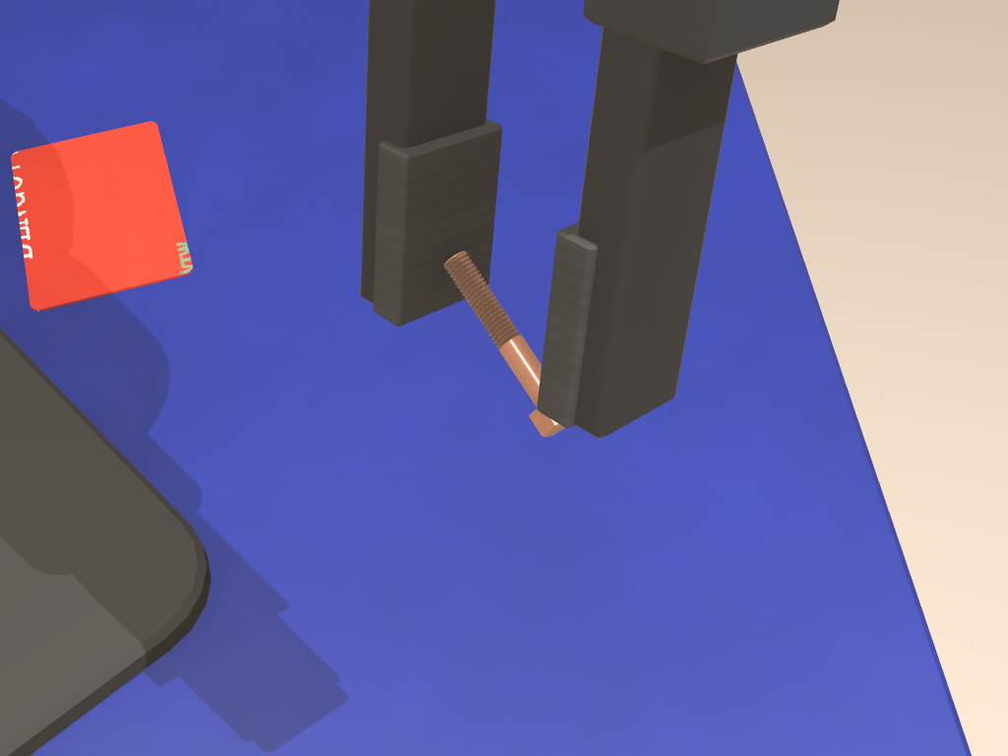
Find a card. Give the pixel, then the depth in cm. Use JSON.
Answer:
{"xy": [97, 216], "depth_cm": 46.8}

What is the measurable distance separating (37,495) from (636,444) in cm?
17.2

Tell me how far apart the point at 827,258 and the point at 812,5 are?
5.293 feet

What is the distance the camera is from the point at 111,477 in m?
0.381

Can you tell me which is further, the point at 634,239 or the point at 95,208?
the point at 95,208

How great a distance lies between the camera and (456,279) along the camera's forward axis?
0.237 meters

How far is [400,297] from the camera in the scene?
9.28 inches

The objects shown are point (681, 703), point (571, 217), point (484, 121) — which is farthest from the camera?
point (571, 217)

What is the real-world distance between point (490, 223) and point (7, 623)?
0.624 ft

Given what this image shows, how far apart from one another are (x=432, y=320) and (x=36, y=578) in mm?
144

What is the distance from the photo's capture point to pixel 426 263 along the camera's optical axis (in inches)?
9.30

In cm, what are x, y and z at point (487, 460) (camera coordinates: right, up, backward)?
(-0.5, -2.4, -39.3)

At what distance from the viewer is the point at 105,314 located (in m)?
0.437

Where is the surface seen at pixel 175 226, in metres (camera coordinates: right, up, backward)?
(-0.114, 0.052, -0.463)

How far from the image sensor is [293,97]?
50.9 cm

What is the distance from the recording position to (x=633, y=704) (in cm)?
34.0

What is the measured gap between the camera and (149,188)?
0.476 m

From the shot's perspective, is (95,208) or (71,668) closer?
(71,668)
